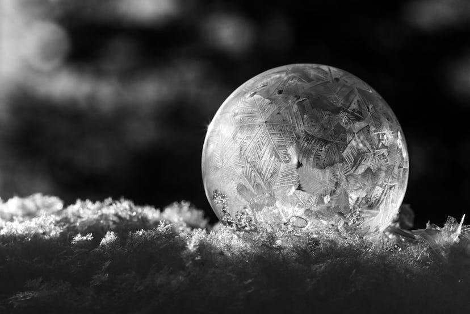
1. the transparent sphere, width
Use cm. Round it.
5
